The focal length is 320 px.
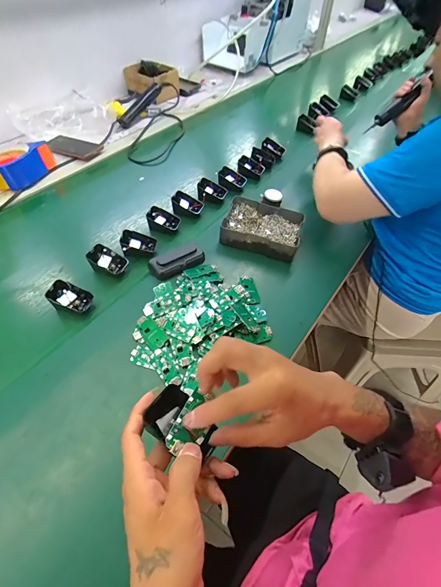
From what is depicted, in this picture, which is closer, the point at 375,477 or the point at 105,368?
the point at 375,477

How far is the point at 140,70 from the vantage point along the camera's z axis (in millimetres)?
1115

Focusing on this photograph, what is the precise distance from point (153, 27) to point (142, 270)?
115.6 cm

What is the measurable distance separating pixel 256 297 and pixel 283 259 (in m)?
0.114

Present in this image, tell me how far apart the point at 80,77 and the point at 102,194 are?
73.7 centimetres

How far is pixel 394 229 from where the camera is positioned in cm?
67.5

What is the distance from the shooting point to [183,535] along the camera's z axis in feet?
0.704

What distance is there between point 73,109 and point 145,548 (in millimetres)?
1155

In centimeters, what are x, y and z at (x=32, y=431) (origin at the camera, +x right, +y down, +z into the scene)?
(-24.9, 18.2, 42.2)

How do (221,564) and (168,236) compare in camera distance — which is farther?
(168,236)

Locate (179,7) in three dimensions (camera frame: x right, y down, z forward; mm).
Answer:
(-156, -1080, 1207)

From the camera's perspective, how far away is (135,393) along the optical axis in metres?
0.465

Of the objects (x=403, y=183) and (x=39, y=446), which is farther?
(x=403, y=183)

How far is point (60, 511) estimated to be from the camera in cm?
37.5

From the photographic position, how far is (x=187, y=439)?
27.3 centimetres

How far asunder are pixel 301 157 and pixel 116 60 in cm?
89.9

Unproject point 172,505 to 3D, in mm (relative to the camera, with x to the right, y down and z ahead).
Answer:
(-34, 150, 226)

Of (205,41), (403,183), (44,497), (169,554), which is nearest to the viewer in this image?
(169,554)

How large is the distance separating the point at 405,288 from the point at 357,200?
9.29 inches

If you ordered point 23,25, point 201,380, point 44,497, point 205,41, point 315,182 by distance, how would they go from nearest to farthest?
1. point 201,380
2. point 44,497
3. point 315,182
4. point 23,25
5. point 205,41

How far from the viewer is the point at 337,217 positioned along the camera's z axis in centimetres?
68.7

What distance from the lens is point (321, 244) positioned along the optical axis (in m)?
0.694

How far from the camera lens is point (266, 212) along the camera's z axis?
2.321 ft
